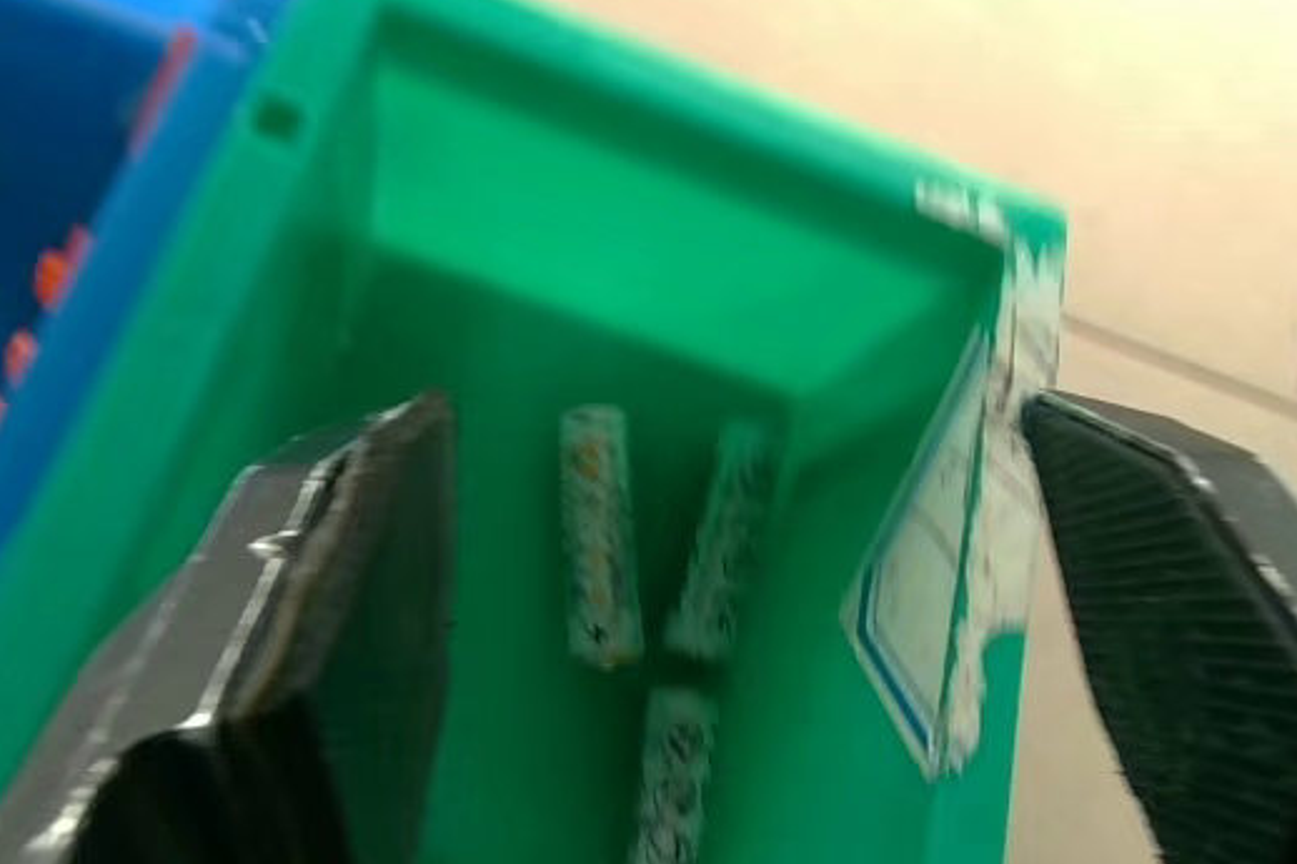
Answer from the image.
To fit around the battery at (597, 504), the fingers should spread 1.3cm.
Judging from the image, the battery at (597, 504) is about 4.9cm long.
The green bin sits 19.3cm from the camera.
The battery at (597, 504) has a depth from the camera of 18.6cm.
